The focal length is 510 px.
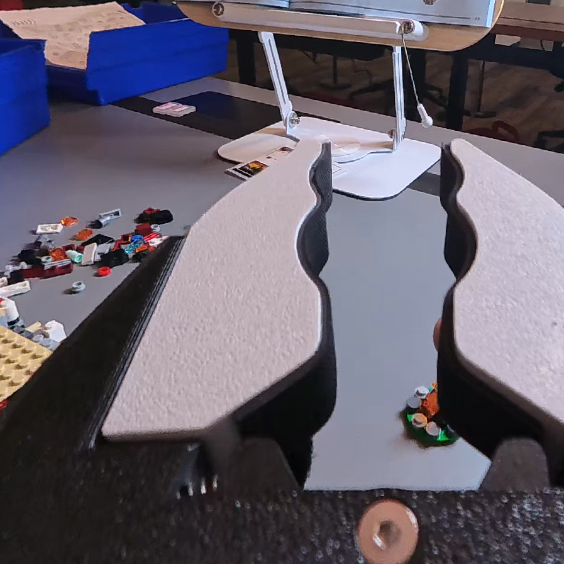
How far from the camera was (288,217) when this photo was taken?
0.328 ft

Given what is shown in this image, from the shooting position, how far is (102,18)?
2.802 feet

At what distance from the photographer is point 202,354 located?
0.079m

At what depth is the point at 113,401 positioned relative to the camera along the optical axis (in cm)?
7.6

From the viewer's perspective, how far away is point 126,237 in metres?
0.437

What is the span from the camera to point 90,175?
0.544m

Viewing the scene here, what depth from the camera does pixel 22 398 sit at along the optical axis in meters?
0.079

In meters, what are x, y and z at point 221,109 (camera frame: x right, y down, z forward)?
(-0.086, -0.250, 0.718)

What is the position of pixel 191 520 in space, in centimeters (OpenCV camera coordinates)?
(-0.8, 2.3, 5.9)

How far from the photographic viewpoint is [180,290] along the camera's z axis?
8.9cm

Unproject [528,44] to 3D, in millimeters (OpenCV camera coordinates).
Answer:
(865, -840, 1551)

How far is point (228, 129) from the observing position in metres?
0.644
